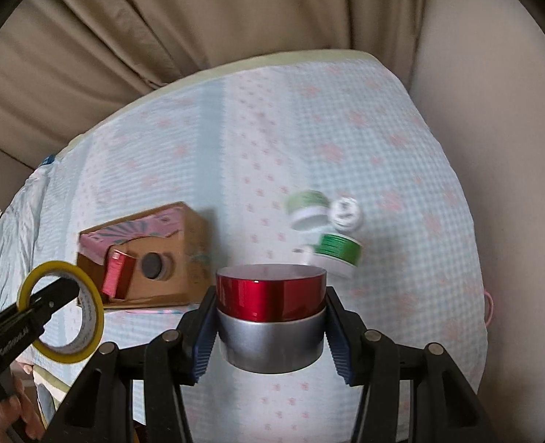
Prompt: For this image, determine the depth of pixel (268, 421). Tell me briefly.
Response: That's 27.9cm.

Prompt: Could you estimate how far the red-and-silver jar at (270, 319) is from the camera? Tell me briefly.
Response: It's roughly 8.0cm from the lens.

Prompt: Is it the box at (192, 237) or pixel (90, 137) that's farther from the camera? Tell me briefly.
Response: It would be pixel (90, 137).

